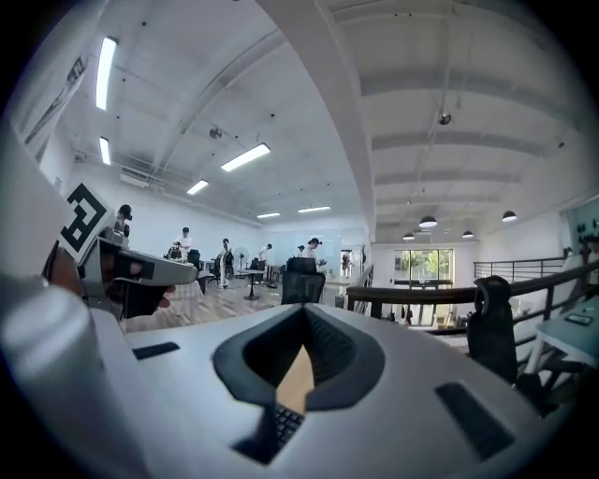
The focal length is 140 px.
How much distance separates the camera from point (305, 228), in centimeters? About 605.0cm
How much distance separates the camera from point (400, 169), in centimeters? About 321.2cm
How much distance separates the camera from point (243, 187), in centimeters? About 495.6cm
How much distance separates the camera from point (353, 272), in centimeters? About 573.1cm
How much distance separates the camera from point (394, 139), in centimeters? About 235.3cm
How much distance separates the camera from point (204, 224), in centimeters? About 522.3cm
